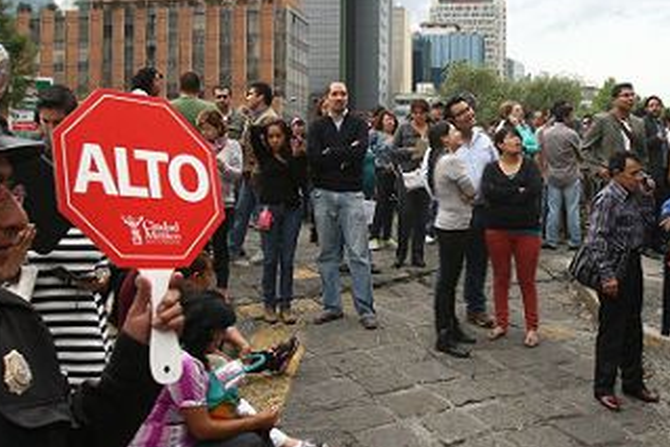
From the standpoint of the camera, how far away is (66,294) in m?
3.84

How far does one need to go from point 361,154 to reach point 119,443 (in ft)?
17.6

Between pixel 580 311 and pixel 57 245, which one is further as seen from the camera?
pixel 580 311

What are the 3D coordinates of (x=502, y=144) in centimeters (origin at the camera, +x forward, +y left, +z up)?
(688, -140, 66)

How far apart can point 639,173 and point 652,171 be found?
13.8ft

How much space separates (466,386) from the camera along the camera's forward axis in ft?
19.8

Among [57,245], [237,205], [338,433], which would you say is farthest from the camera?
[237,205]

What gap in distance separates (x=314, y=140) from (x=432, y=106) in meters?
3.42

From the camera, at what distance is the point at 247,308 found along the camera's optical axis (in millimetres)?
7852

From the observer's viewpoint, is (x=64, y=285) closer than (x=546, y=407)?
Yes

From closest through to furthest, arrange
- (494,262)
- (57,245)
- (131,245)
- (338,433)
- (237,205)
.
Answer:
1. (131,245)
2. (57,245)
3. (338,433)
4. (494,262)
5. (237,205)

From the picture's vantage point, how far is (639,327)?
5821 millimetres

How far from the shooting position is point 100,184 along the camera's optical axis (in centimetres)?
183

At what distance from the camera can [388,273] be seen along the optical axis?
9386mm

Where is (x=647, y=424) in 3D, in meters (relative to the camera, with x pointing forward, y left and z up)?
(5.53, -2.08, -1.34)

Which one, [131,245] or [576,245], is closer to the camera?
[131,245]

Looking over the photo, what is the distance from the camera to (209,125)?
7.39m

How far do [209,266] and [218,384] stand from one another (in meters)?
0.69

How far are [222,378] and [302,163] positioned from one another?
3166 mm

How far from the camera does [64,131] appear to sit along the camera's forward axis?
69.2 inches

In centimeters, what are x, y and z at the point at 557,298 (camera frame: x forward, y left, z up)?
(867, -233, -78)

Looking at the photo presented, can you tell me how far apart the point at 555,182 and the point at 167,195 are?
8.82m

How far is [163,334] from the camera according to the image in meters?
1.76
